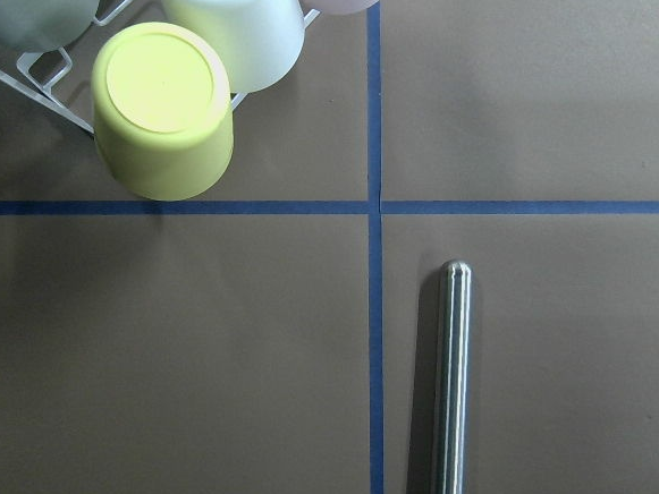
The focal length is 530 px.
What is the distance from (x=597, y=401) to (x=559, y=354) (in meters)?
0.05

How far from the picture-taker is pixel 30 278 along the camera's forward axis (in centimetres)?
37.4

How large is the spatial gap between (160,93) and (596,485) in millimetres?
399

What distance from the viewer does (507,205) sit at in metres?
0.39

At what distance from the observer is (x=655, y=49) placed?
398mm

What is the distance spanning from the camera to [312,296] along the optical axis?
383 millimetres

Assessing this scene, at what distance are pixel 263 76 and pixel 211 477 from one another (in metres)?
0.28

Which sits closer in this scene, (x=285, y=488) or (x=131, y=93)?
(x=131, y=93)

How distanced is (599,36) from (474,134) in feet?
0.40

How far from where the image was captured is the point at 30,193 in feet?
1.23

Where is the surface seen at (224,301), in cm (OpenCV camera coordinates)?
(-7.6, 4.0, 38.0)

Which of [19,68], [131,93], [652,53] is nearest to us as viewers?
[131,93]

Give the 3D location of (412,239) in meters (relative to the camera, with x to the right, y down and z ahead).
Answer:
(0.061, -0.005, 0.387)

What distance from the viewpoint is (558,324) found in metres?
0.39

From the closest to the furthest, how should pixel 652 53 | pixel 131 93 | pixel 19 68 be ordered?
pixel 131 93 → pixel 19 68 → pixel 652 53

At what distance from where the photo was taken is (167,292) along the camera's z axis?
0.38 meters

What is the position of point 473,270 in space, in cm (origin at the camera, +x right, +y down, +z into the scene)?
(10.6, 1.7, 38.9)

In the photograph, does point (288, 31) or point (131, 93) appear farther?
point (288, 31)

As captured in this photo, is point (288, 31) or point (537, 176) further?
point (537, 176)

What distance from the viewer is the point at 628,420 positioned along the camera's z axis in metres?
0.39

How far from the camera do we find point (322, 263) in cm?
38.4

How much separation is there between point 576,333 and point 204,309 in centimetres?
27.5

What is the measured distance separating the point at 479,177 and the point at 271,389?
0.713 feet
